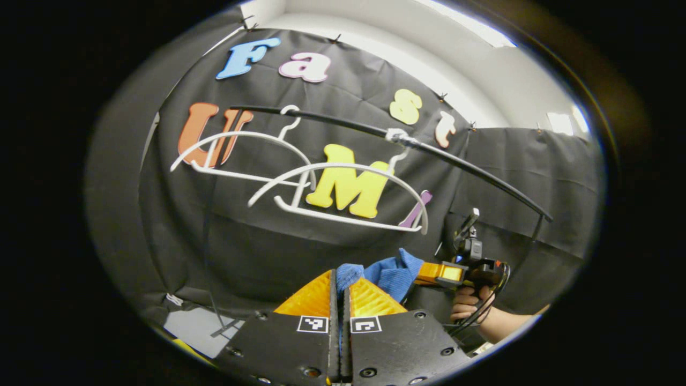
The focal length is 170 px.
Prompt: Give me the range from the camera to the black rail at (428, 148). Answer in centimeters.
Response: 24.8 cm

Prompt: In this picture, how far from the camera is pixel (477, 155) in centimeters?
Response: 76.1 cm

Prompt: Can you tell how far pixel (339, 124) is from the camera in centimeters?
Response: 27.9 cm

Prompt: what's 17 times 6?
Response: 17 times 6 is 102.

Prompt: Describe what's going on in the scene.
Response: Two white clothes hangers hang from a dark rail, with big colorful letters on black fabric behind them. The gripper's yellow jaws are near a piece of blue cloth at the bottom. On the right, a person's hand is holding another handheld device.

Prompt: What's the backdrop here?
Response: It's black fabric hung up like a curtain, with pale wall showing above it.

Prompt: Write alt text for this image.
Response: Fisheye gripper view of two white hangers on a black rail in front of a dark curtain with colorful letters.

